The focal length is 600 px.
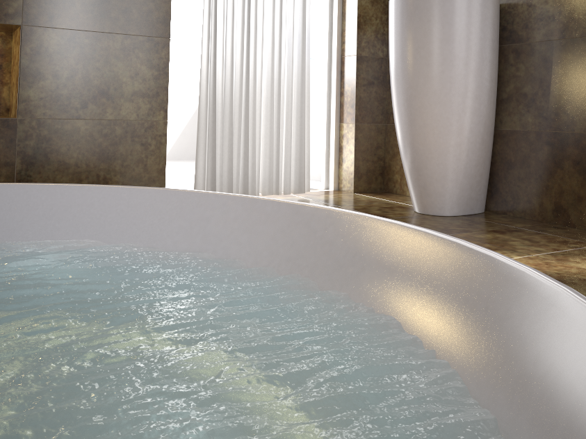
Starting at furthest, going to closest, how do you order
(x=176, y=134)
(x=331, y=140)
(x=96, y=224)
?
(x=176, y=134) → (x=331, y=140) → (x=96, y=224)

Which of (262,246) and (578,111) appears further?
(578,111)

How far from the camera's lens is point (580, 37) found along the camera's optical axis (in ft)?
7.07

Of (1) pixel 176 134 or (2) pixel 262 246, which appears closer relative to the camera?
(2) pixel 262 246

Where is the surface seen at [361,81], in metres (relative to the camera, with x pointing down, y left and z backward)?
(-0.71, -0.36, -3.04)

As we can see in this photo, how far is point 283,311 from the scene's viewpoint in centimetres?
101

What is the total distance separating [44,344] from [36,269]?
1.33 feet

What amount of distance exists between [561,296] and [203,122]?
2.06 meters

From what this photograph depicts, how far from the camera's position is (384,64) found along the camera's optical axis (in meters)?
3.10

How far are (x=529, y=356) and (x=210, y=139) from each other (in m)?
2.06

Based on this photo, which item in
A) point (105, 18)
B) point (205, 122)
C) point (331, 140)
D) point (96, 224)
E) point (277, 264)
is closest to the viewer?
point (277, 264)

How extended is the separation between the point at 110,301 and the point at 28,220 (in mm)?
570

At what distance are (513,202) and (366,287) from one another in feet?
5.42

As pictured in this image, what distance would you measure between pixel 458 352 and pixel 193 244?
72cm

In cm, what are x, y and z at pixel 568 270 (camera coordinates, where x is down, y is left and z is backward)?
(13, -73, -166)

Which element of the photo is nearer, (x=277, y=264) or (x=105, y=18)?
(x=277, y=264)

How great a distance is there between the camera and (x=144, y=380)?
757mm

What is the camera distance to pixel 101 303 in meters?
1.01

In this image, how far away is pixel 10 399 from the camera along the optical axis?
0.71 meters

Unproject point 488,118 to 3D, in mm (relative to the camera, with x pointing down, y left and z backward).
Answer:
(-402, -787, -2387)

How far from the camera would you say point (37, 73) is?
89.0 inches

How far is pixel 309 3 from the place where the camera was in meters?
2.78

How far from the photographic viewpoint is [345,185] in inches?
125
